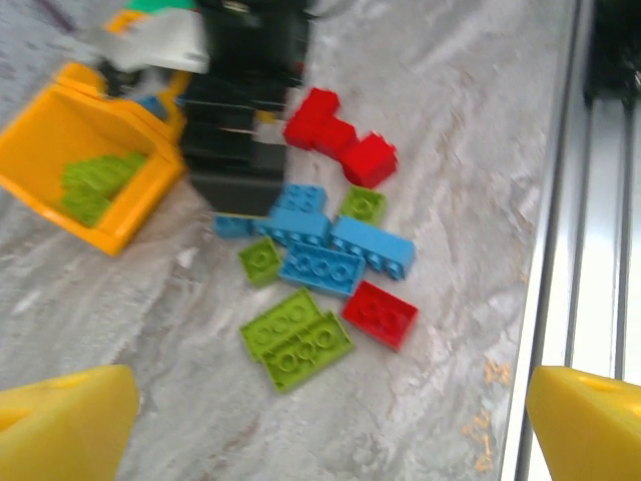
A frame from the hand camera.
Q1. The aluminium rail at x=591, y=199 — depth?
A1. 30.9cm or so.

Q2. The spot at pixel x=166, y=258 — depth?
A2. 37.8cm or so.

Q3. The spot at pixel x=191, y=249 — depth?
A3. 37.6cm or so.

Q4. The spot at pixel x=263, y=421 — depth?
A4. 29.1cm or so.

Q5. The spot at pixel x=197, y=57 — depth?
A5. 22.3cm or so.

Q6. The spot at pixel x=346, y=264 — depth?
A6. 31.4cm or so.

